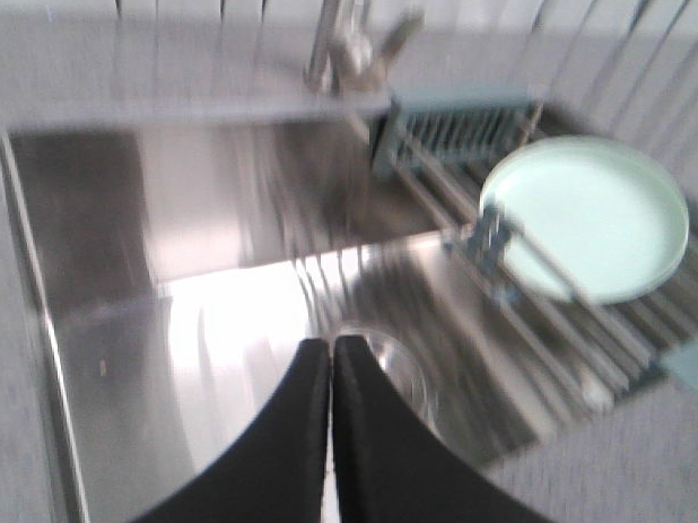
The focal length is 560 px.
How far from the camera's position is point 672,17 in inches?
37.72

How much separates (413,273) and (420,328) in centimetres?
8.5

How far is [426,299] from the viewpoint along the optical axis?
27.25 inches

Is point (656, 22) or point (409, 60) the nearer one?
point (409, 60)

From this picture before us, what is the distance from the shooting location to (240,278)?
63.6 cm

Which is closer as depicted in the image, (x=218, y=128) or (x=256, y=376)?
(x=218, y=128)

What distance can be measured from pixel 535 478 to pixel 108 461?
33.2 centimetres

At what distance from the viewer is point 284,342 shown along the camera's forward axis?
0.603 meters

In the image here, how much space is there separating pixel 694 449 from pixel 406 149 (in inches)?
15.26

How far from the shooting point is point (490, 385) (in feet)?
2.033

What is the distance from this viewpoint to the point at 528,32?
85.2 cm

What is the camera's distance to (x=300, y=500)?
63 mm

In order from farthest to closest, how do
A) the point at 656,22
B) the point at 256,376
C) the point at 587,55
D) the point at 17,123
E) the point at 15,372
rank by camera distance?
the point at 656,22 > the point at 587,55 > the point at 256,376 > the point at 17,123 > the point at 15,372

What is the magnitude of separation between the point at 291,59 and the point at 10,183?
1.131 ft

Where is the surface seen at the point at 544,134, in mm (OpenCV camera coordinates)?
(237, -154, 681)

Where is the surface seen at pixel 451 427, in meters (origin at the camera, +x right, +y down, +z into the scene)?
(0.099, 0.161, 0.555)

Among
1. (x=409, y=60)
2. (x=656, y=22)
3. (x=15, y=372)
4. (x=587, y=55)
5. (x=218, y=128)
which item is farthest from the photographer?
(x=656, y=22)

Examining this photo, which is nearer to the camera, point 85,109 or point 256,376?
point 85,109

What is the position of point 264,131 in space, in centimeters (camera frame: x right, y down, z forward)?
(-8.0, -12.4, 52.5)

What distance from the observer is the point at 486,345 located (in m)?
0.657

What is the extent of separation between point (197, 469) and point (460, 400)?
0.314 m

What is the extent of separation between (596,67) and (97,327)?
731 mm

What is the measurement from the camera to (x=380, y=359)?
0.487 m
